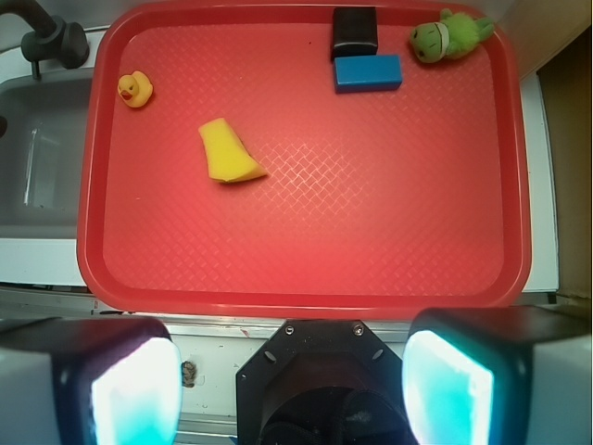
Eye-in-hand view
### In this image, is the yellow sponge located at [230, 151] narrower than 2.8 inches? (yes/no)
Yes

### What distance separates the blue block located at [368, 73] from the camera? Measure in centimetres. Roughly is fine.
28 centimetres

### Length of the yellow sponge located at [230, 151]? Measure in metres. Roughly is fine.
0.06 metres

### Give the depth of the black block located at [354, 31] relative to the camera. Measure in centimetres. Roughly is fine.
28 centimetres

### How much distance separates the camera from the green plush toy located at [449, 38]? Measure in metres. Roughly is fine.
0.26 metres

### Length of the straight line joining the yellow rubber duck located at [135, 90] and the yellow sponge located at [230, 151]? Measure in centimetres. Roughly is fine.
12 centimetres

